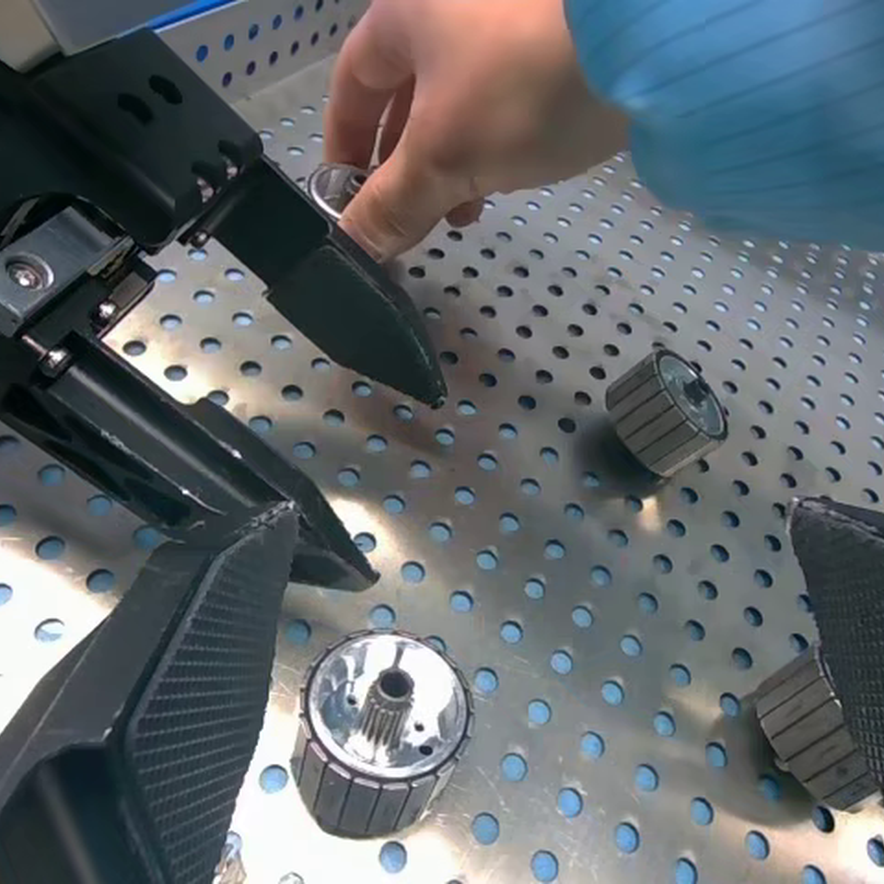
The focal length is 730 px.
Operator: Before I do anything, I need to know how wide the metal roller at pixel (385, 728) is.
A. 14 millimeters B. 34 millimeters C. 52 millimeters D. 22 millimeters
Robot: B
